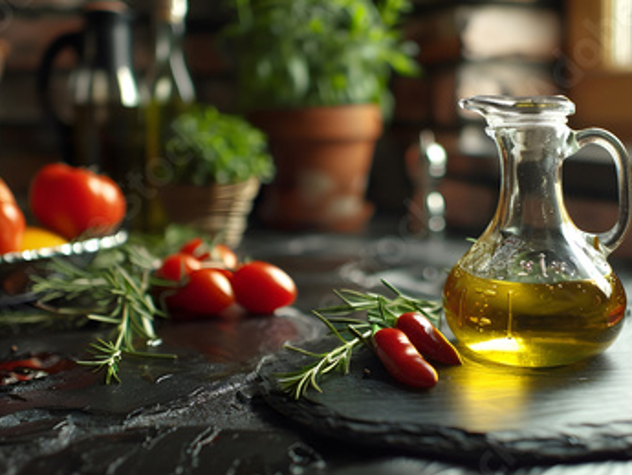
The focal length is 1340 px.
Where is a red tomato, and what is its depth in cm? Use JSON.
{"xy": [76, 200], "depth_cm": 98.6}
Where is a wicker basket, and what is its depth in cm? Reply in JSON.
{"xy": [211, 208], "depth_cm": 115.2}
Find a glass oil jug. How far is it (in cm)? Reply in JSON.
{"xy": [537, 246], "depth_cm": 78.5}
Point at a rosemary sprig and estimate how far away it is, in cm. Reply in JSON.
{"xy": [99, 303], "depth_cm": 90.9}
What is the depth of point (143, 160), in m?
1.17
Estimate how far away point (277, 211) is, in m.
1.28
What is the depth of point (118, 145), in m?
1.16
